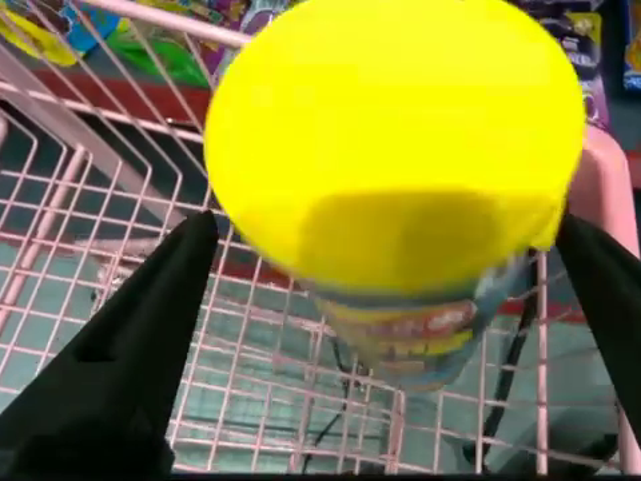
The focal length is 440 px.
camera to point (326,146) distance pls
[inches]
I'd estimate 3.1 inches.
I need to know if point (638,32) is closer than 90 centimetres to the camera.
Yes
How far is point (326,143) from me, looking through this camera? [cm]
8.0 centimetres or so.
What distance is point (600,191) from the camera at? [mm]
Close to 172 millimetres.
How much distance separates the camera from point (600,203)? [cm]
Depth: 17.1 centimetres.
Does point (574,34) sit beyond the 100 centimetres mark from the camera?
No
